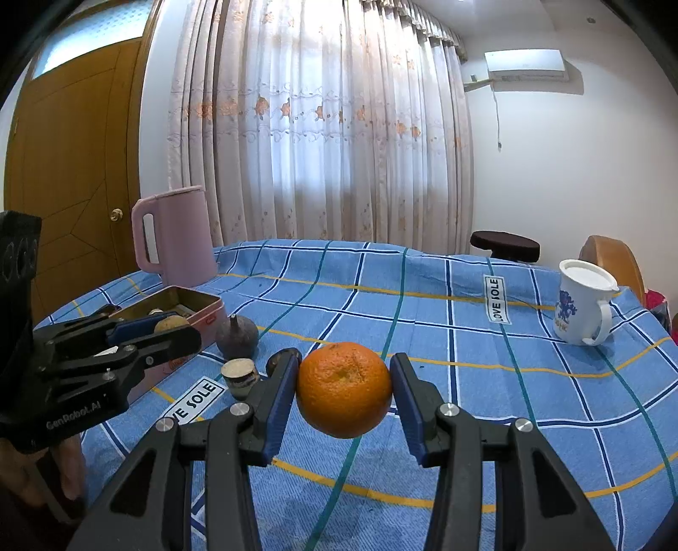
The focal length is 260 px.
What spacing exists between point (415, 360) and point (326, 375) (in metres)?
0.182

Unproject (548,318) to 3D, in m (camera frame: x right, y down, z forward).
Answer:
(0.323, 0.042, 0.312)

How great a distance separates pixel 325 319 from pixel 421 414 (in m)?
0.283

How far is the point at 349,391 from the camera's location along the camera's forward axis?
0.101 meters

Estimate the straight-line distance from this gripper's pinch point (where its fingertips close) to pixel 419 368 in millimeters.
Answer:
150

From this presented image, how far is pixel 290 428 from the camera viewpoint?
0.188 meters

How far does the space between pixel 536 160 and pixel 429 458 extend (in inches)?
102.68

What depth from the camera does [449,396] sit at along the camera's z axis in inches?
8.15

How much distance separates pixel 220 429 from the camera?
64mm

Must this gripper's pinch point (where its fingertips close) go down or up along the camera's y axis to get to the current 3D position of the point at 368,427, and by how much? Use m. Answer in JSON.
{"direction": "down", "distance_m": 0.023}

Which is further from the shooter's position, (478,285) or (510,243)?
(510,243)

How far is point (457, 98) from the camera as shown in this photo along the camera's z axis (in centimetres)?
172.0

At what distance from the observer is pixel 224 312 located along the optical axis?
0.322 m

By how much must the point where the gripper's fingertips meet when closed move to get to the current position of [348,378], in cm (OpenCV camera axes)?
(0.2, 0.0, -2.5)

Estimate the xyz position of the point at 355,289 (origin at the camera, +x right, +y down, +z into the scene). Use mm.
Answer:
(23, -4, 435)

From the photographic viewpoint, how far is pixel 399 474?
0.473ft

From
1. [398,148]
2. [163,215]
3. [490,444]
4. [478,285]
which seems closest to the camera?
[490,444]

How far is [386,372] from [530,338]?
11.16 inches

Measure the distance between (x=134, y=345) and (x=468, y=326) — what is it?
1.160 feet

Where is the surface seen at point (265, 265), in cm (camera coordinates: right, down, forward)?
(-15.9, -5.5, 52.7)

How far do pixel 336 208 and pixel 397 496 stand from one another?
1.424 meters

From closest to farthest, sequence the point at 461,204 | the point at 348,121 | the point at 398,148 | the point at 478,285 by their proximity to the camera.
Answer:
the point at 478,285 < the point at 348,121 < the point at 398,148 < the point at 461,204

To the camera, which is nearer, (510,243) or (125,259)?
(125,259)

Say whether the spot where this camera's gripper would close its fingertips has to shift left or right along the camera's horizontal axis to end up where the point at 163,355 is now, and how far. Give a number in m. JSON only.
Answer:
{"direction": "left", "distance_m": 0.100}

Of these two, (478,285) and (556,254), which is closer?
(478,285)

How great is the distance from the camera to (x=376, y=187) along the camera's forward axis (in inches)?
59.13

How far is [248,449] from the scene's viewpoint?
0.062 meters
